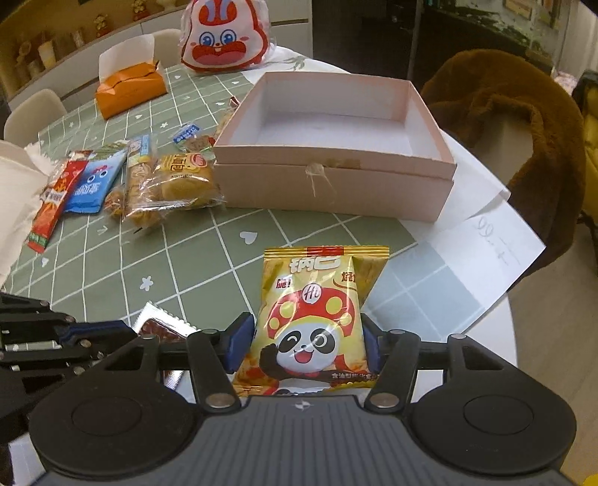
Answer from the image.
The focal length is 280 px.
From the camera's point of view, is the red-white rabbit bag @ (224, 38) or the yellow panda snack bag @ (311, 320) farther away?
the red-white rabbit bag
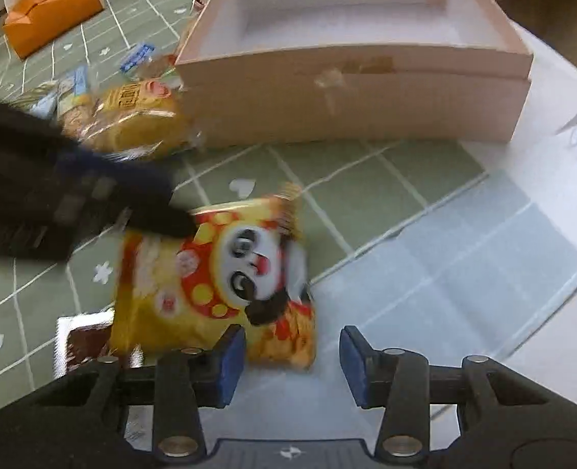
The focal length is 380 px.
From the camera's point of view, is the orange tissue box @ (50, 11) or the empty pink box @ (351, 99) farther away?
the orange tissue box
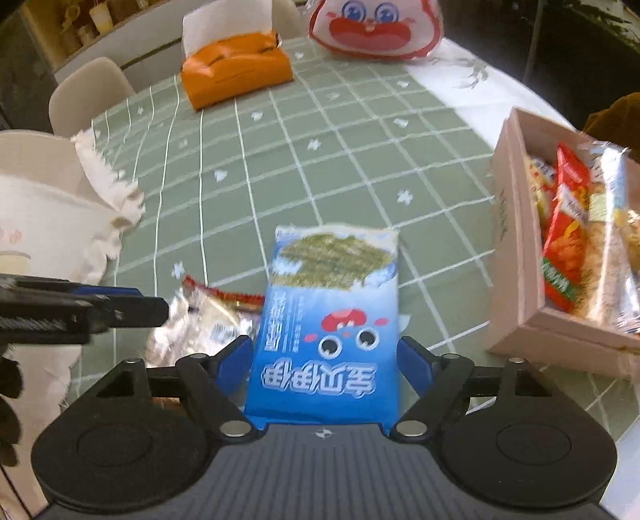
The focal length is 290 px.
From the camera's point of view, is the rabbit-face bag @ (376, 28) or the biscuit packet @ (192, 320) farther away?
the rabbit-face bag
